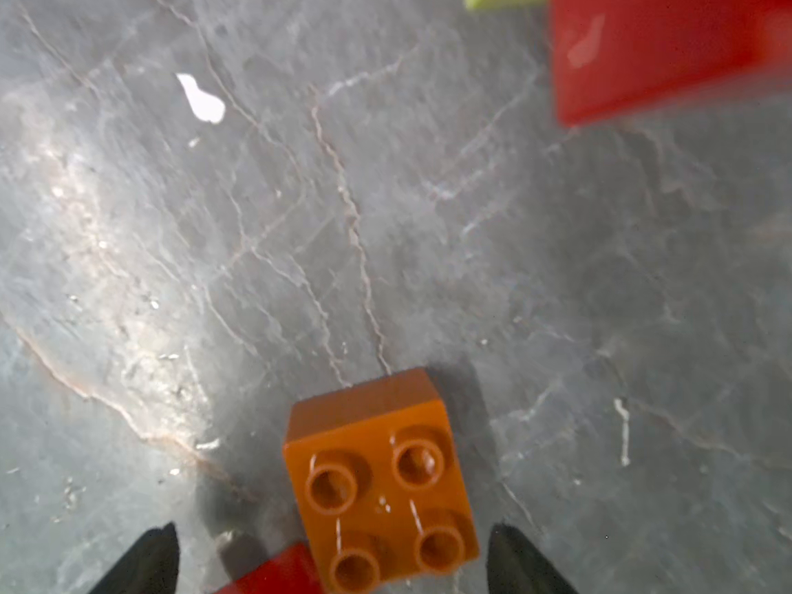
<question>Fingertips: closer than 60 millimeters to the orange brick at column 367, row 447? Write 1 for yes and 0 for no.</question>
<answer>1</answer>
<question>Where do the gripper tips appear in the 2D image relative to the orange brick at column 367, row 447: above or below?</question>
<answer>below</answer>
